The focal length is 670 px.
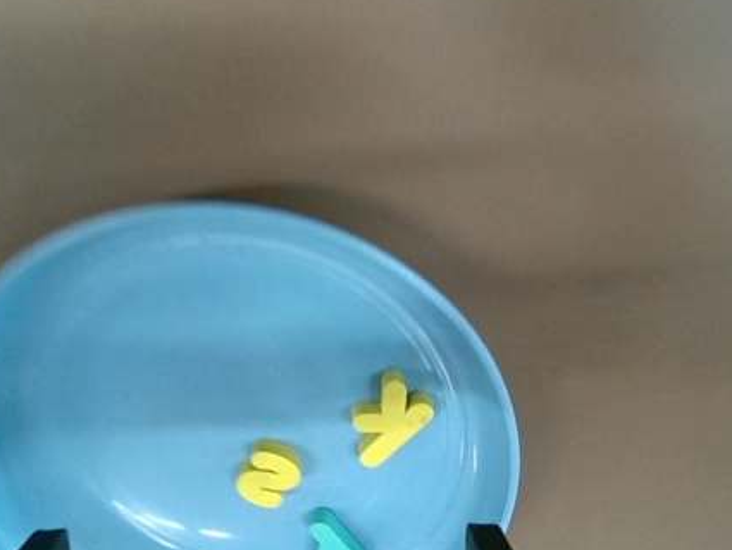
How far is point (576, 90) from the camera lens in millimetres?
201

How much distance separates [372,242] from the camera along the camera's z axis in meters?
0.218

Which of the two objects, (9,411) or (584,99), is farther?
(9,411)

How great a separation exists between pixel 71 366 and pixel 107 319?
0.024 meters

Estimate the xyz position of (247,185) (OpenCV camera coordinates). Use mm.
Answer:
(-37, -28, 208)

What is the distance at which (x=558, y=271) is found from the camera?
22.4 centimetres

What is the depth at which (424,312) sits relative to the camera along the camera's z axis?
0.212 meters

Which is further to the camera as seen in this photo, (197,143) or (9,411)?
(9,411)

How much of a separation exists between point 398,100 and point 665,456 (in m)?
0.166

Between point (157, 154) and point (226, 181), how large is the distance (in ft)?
0.074

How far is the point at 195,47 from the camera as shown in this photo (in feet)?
0.628

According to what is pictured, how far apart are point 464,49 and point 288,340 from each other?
10.6 centimetres

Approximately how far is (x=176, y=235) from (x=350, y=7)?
84 millimetres

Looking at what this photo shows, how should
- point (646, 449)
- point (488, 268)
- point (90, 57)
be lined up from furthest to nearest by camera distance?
1. point (646, 449)
2. point (488, 268)
3. point (90, 57)

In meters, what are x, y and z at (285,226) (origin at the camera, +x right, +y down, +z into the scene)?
(-0.024, -0.014, 0.197)

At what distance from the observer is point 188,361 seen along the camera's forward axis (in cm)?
22.6

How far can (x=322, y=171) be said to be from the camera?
0.680ft

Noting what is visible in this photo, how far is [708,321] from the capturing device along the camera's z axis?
23.4 centimetres

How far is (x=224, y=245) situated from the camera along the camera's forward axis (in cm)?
20.7

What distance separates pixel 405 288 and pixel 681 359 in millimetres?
105

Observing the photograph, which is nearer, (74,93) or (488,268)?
(74,93)

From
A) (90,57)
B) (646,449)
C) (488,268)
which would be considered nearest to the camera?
(90,57)

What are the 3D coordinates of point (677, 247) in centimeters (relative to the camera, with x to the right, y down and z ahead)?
(10.0, -0.9, 22.3)
